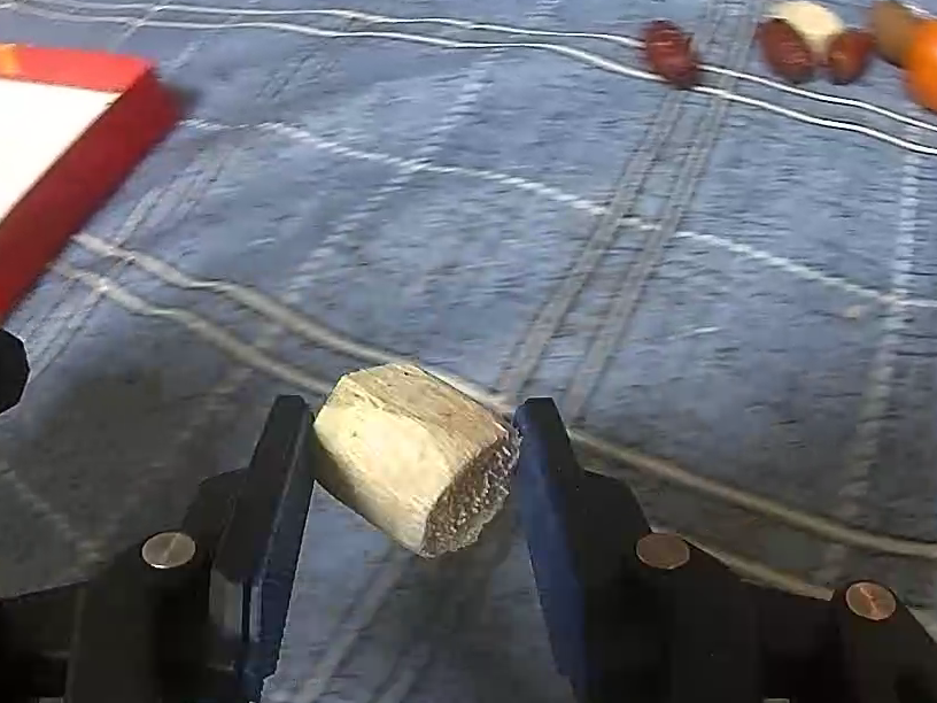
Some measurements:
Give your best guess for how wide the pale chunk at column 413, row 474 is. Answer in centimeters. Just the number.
3.6

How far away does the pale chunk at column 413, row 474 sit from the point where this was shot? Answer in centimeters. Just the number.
10.6

